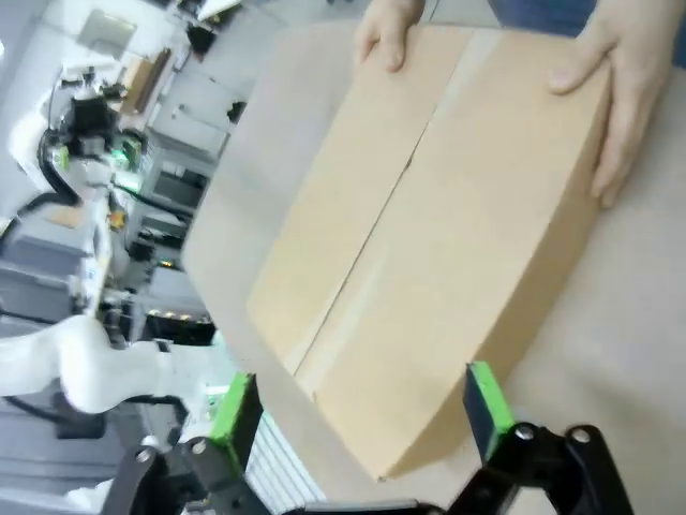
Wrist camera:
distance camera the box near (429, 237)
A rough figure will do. about 27 cm
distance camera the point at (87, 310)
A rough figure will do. about 207 cm
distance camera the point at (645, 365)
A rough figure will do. about 23 cm
